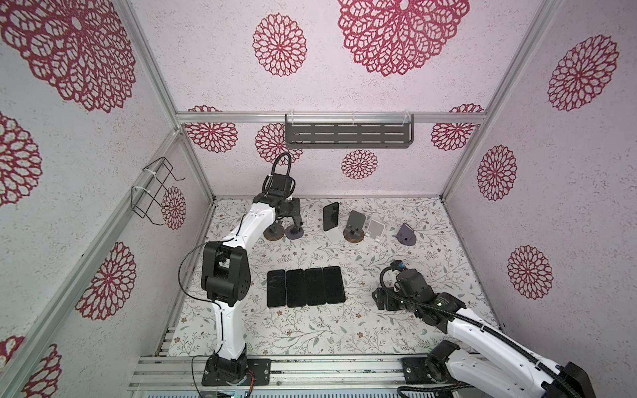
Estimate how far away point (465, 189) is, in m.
1.140
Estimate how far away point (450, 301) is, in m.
0.585
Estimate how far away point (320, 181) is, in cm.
122.1
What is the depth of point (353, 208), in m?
1.200
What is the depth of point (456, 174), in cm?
115.7
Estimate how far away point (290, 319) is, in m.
0.859
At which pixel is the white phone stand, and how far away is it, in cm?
(335, 236), 108.5 cm
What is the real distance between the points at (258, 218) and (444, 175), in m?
0.978
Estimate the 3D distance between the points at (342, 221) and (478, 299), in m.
0.604
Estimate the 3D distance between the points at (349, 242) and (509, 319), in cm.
63.1
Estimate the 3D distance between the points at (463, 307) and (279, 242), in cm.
71.8
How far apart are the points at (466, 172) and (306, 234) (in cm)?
78.2
